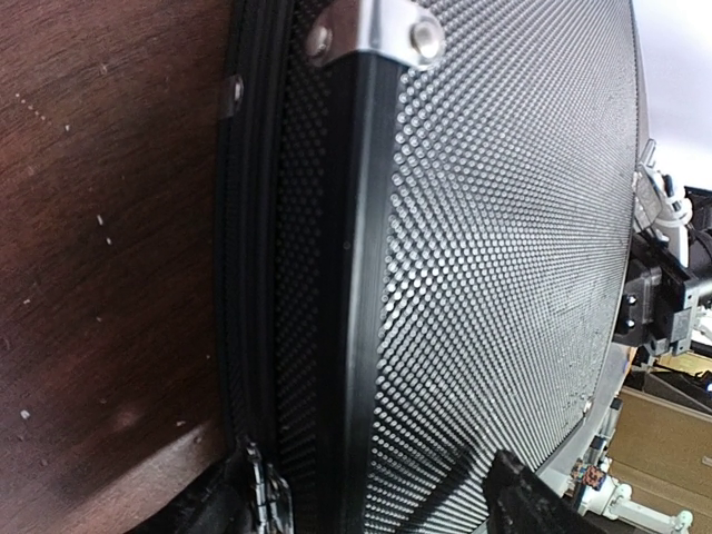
**How far is the small hinge at pixel (398, 30) displaced vertically from the end effector's aim, in the end effector frame (m)?**
up: 0.10 m

**The small hinge at pixel (398, 30) is how far from the camera (m)?**
approximately 0.05 m

